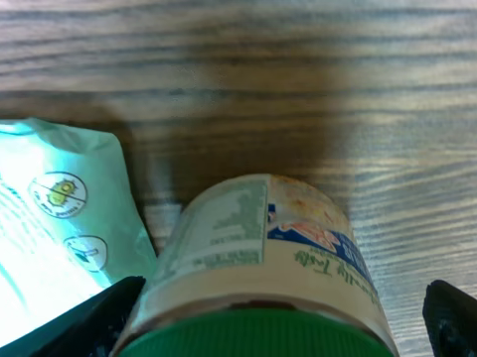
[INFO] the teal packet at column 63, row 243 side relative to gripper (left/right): left
